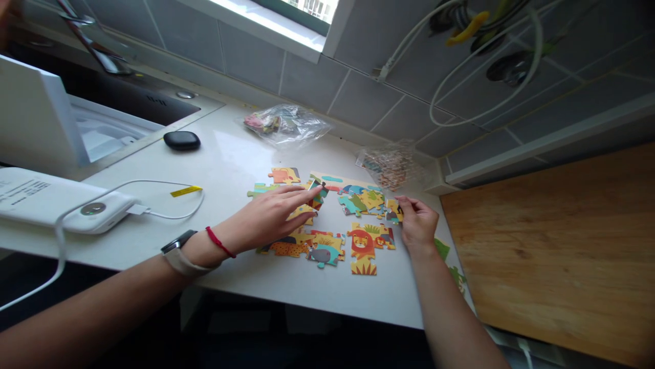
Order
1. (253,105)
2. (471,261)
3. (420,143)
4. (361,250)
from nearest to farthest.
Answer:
1. (361,250)
2. (471,261)
3. (253,105)
4. (420,143)

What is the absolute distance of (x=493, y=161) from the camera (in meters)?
0.37

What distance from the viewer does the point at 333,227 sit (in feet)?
1.05

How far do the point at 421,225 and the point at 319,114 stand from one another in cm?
44.5

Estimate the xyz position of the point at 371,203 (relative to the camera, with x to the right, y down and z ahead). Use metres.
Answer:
(0.120, 0.079, 0.391)

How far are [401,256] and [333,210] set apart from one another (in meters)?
0.19

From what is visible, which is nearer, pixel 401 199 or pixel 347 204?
pixel 401 199

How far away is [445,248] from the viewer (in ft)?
1.25

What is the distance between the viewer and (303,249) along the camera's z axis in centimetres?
27.6

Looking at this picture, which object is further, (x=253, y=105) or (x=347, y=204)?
(x=253, y=105)

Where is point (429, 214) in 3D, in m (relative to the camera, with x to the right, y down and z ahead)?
(0.212, 0.093, 0.316)

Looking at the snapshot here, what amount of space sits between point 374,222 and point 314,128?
32.5cm

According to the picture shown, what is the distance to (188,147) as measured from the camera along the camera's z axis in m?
0.32

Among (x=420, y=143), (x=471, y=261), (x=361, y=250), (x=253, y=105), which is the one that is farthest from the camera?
(x=420, y=143)

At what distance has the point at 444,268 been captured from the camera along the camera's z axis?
0.911ft

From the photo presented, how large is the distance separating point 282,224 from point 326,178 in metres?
0.21

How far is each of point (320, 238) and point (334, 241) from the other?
0.03 meters

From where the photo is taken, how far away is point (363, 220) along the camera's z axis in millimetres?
355

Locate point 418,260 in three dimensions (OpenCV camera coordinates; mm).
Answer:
(176, 196, 290)

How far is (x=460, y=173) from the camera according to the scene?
0.43m

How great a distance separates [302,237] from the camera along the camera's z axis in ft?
0.95

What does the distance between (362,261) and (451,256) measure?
24.5cm

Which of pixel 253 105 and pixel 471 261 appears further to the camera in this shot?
pixel 253 105
